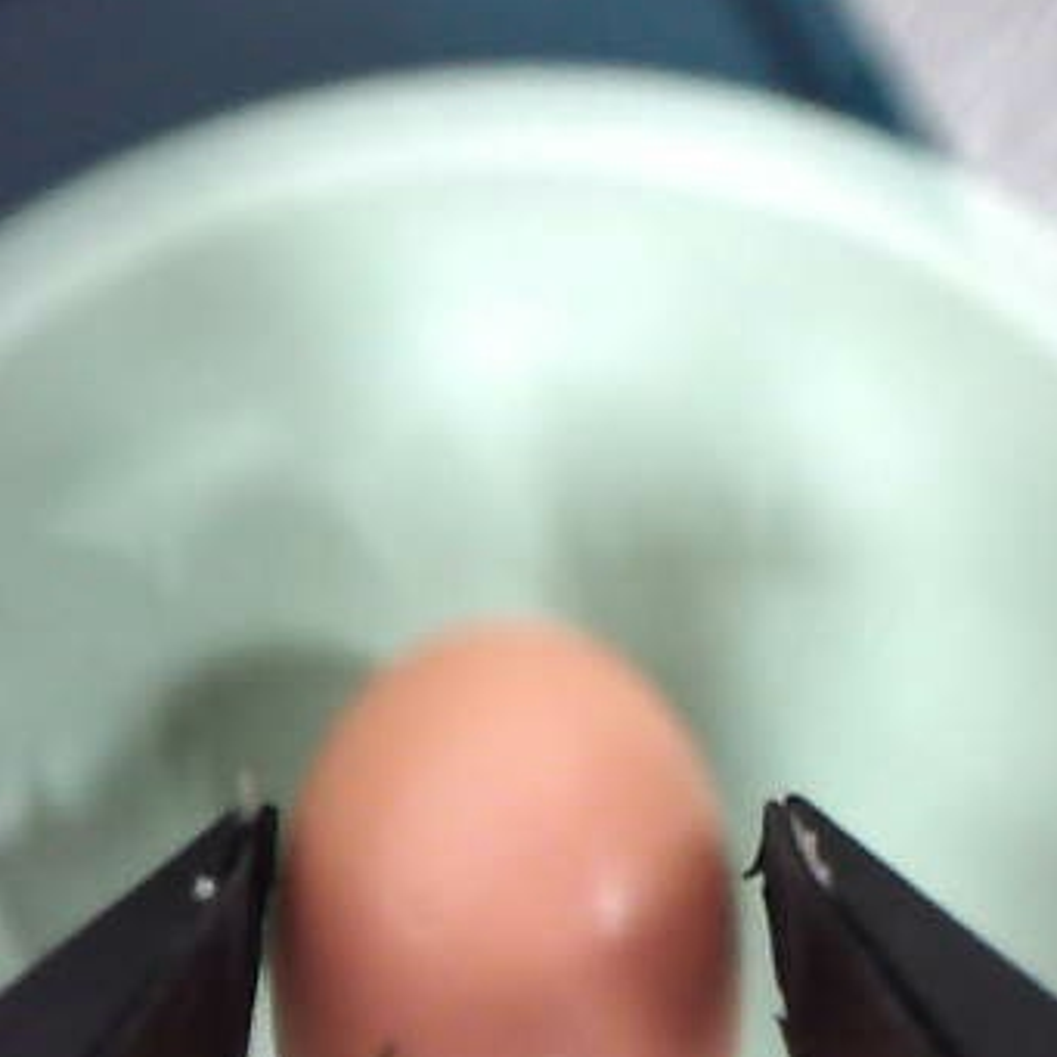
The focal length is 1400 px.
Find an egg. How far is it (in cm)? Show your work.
Pixel: (503, 934)
Edge pixels: (274, 937), (733, 937)
Span in the image = 733 − 274 = 459 px
Physical span ≈ 3.4 cm
Depth = focal length × physical span / span in the image = 1400 × 3.4 / 459 = 10.4 cm
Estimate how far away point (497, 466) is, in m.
0.149
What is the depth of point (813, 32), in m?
0.190
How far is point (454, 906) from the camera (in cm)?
9.7
